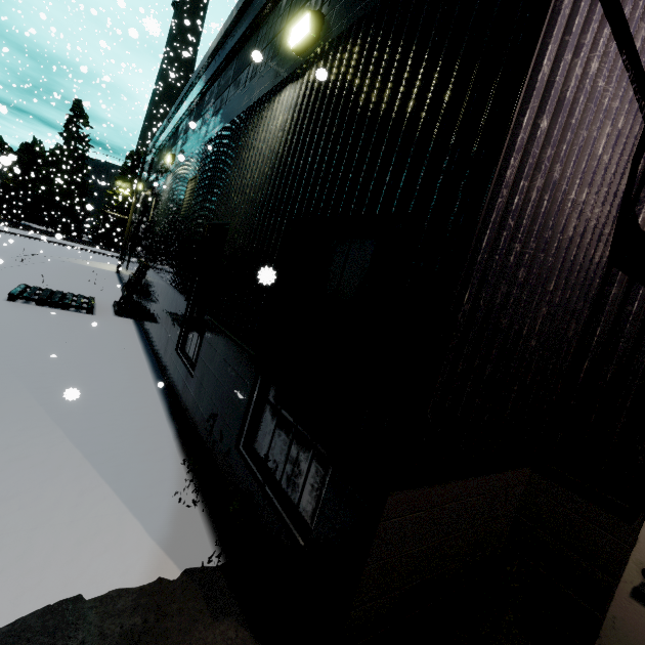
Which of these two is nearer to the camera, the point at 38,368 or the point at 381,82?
the point at 381,82

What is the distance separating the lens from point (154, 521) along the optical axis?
3.18 metres

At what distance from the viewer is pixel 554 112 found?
1.91m

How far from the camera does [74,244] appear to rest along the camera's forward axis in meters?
36.4

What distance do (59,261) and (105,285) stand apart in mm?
6033

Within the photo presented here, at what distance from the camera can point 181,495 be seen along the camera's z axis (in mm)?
3632

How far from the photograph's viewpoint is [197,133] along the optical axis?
866 centimetres

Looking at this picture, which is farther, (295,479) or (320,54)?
(320,54)

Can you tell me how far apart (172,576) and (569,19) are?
15.2 feet

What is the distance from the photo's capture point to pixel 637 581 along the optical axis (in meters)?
2.54

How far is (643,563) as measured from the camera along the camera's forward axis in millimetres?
2537

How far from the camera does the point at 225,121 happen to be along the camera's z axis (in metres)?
6.48

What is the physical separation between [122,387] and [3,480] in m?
2.73

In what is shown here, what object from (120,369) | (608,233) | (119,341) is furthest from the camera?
(119,341)

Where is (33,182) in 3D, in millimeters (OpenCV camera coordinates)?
(-48372, -23351, 54477)

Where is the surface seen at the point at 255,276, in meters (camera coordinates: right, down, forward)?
(-0.81, -0.55, 3.97)

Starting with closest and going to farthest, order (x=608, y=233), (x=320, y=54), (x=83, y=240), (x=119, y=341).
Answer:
(x=608, y=233) → (x=320, y=54) → (x=119, y=341) → (x=83, y=240)

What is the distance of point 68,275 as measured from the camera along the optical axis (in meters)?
15.4

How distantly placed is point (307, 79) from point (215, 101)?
19.0 feet

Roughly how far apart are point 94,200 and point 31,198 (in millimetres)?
17197

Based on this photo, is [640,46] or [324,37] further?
[324,37]

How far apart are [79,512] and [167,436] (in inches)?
64.9

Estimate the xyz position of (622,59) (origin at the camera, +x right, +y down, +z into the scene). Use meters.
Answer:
(2.01, -1.76, 2.21)
